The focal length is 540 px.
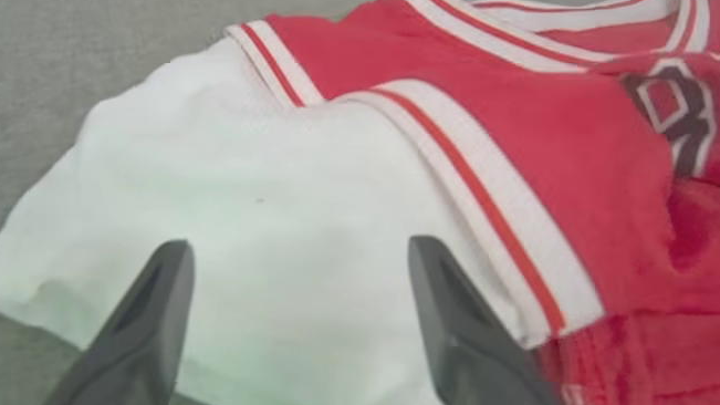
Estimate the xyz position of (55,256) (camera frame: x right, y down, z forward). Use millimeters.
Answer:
(-90, 16, 154)

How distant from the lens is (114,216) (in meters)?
0.157

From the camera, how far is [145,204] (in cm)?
16.0

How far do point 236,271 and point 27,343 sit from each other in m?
0.064

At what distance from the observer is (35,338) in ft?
0.497

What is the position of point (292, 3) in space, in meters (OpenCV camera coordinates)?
(-0.032, -0.093, 0.246)

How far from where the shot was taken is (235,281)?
15.6cm

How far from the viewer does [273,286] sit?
0.156 metres

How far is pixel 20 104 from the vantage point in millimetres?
186

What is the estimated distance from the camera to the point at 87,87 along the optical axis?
196mm

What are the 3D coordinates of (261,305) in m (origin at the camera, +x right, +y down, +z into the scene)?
(-0.028, 0.029, 0.155)

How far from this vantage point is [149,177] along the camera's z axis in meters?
0.161

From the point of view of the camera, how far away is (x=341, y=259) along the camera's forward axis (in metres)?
0.156
